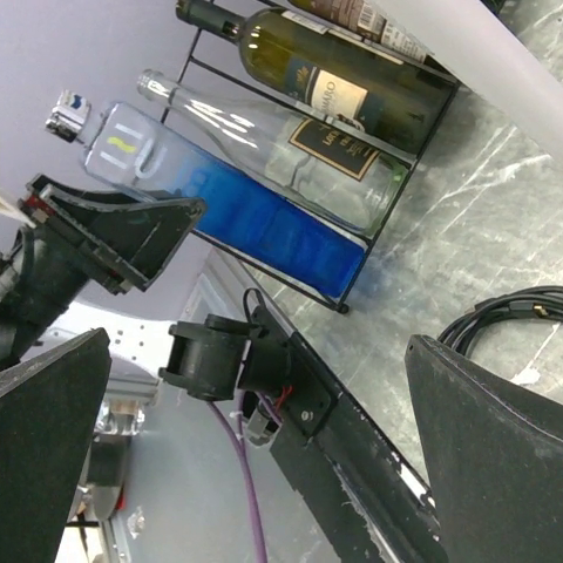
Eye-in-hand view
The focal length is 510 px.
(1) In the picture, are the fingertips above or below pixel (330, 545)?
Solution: Above.
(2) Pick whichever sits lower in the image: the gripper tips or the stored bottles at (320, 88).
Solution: The gripper tips.
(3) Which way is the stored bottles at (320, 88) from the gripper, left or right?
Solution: Right.
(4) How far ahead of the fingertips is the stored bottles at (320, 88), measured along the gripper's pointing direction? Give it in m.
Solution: 0.370 m.
